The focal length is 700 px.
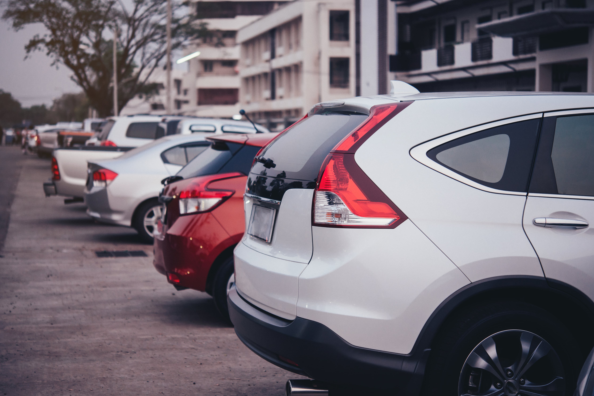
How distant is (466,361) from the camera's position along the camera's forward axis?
3229mm

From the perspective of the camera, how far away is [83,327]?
6007 millimetres

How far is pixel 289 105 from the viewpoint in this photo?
55.9 m

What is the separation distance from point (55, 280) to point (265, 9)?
7395 centimetres

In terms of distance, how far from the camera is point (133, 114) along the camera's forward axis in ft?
52.4

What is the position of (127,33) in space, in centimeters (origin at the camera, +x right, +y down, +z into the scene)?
(-1087, -1054, 4500)

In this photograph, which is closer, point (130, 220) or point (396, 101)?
point (396, 101)

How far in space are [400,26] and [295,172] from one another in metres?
33.5

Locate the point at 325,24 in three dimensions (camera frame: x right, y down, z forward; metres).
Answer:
(2.06, -12.46, 50.37)

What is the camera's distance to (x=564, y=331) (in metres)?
3.33

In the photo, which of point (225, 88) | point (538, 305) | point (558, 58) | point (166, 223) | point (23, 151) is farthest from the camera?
point (225, 88)

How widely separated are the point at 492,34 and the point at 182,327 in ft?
73.8

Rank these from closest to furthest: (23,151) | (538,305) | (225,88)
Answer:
(538,305)
(23,151)
(225,88)

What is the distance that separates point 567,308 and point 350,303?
109cm

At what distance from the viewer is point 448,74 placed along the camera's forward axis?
32481mm

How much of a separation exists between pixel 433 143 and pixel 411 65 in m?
32.5

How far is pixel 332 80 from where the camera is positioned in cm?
5132

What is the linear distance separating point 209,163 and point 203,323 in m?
1.44

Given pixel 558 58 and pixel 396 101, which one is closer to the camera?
pixel 396 101

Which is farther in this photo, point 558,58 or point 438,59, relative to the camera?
point 438,59

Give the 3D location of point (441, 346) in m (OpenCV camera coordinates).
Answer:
(0.66, 0.68, 3.22)

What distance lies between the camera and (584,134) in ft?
11.6

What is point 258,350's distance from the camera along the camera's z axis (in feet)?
11.9
